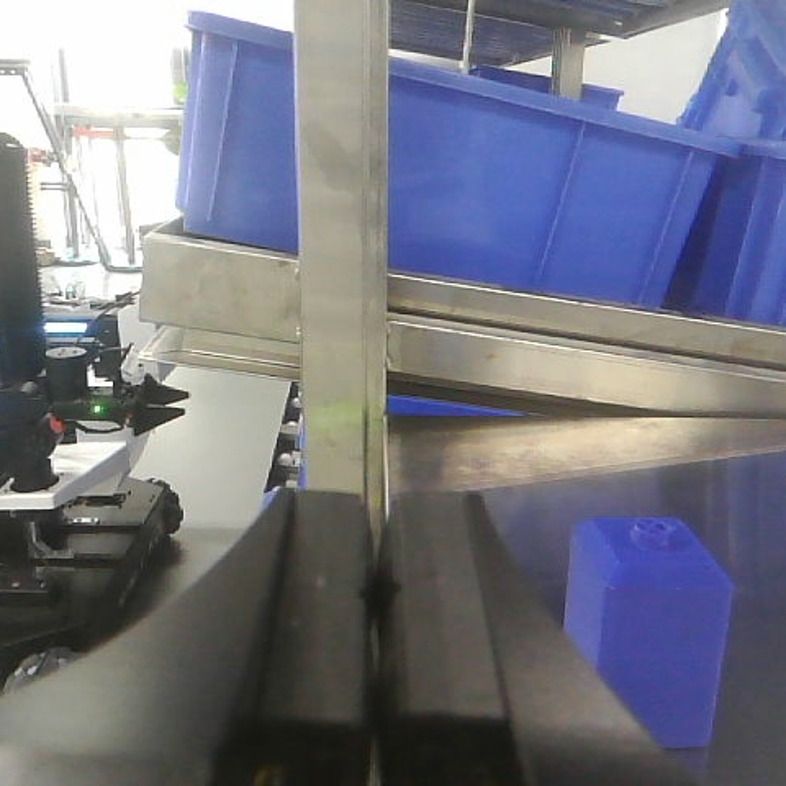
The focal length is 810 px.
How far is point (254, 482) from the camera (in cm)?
217.5
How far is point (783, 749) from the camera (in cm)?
28.2
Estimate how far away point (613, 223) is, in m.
0.700
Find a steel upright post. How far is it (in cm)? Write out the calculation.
Position in the image: (343, 244)
Edges: (298, 275), (385, 275)
Apparent span = 385 - 298 = 87 px
True span: about 6.1 cm
Distance = focal length * true span / apparent span = 810 * 6.1 / 87 = 56.8 cm
